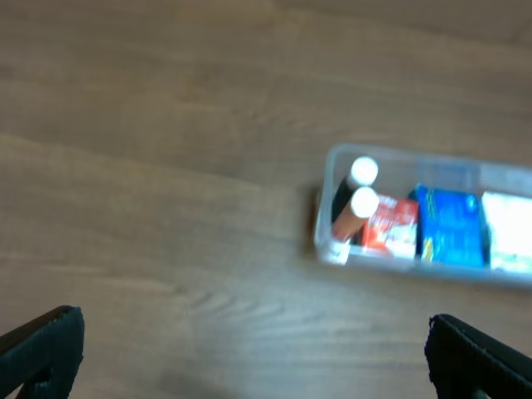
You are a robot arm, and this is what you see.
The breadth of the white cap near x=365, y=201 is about 3.2 centimetres.
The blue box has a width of 8.3 centimetres.
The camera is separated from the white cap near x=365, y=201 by 36.1 centimetres.
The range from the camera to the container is 45.7 centimetres.
